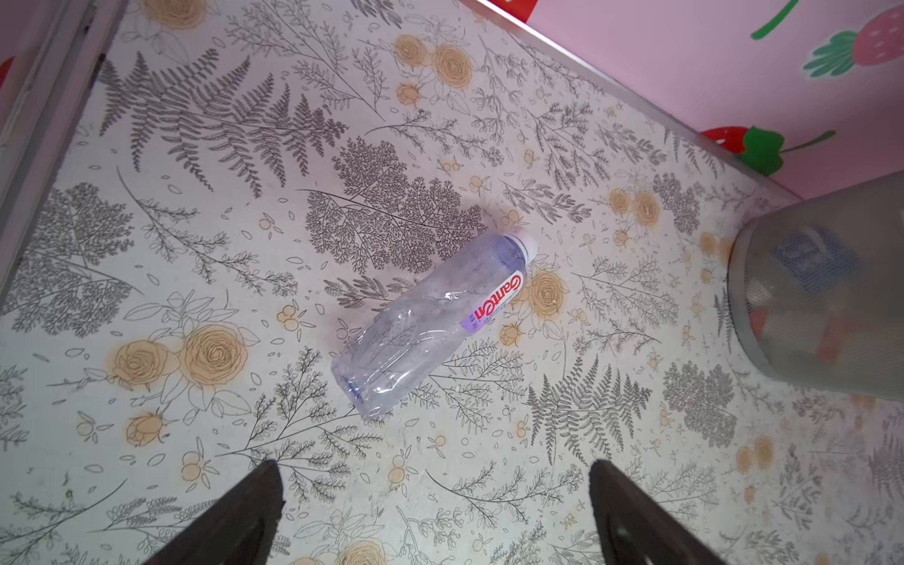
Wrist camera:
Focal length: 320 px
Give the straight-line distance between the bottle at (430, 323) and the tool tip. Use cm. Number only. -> 12.9
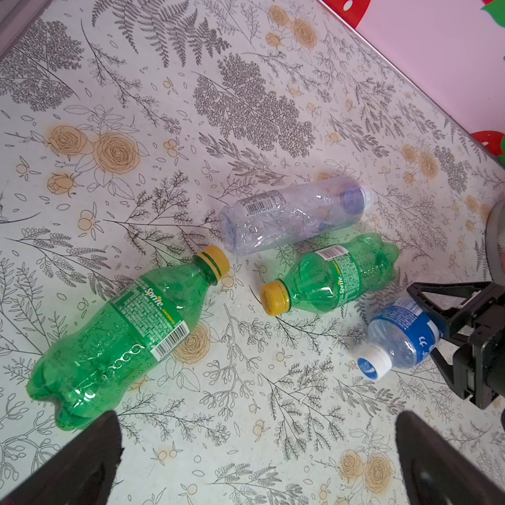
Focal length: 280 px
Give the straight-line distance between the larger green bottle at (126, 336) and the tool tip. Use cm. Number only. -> 14.1
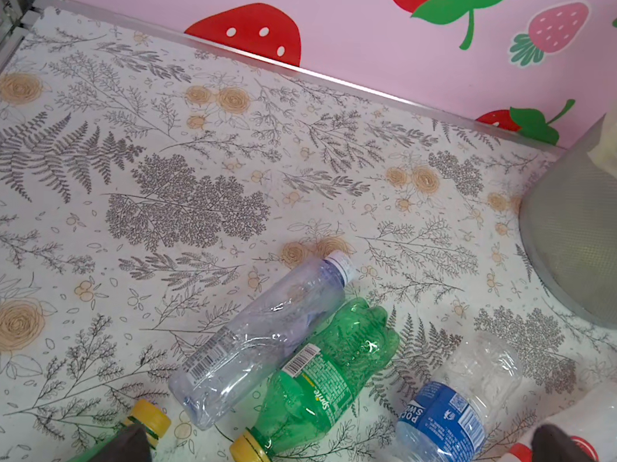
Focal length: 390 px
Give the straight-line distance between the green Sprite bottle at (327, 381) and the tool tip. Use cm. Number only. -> 22.4
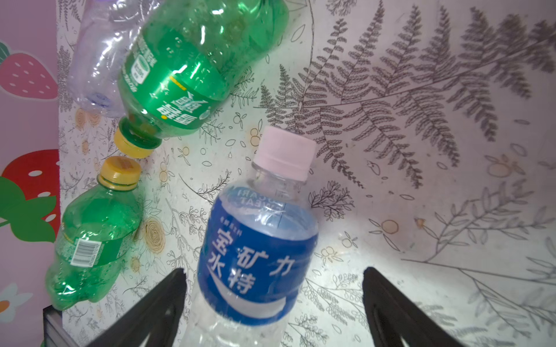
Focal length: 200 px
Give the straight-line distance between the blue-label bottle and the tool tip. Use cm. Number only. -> 2.3
